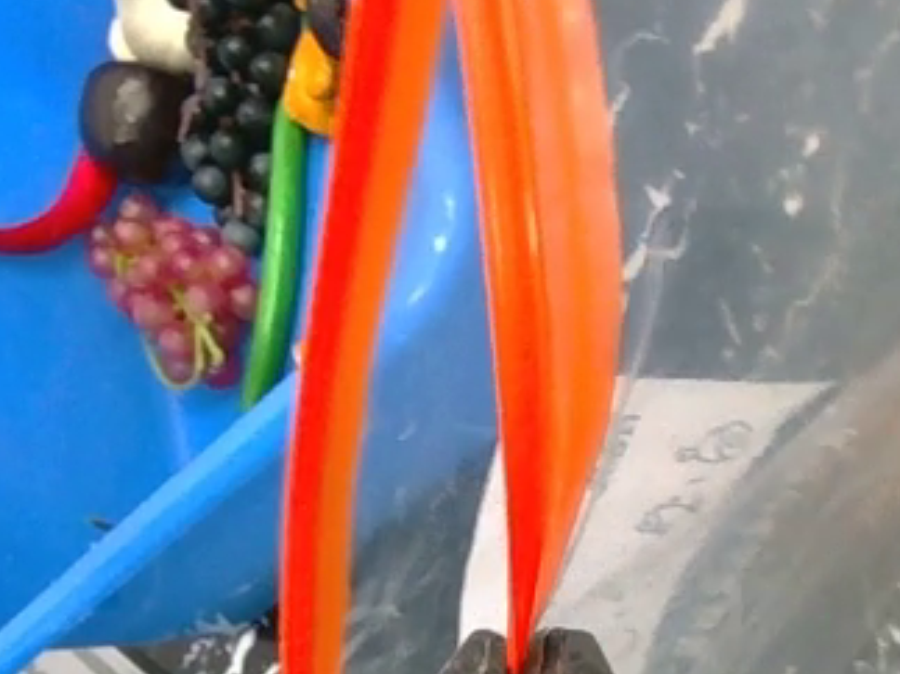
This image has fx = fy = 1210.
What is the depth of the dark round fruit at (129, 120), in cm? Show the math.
Physical span ~ 5.4 cm
Edge pixels: (119, 175), (141, 66)
Span in the image = sqrt((141 - 119)**2 + (175 - 66)**2) = 111 px
Depth = focal length * physical span / span in the image = 1210 * 5.4 / 111 = 58.9 cm
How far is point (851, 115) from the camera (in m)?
0.403
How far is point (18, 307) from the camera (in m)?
0.568
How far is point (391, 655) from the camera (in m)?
0.478
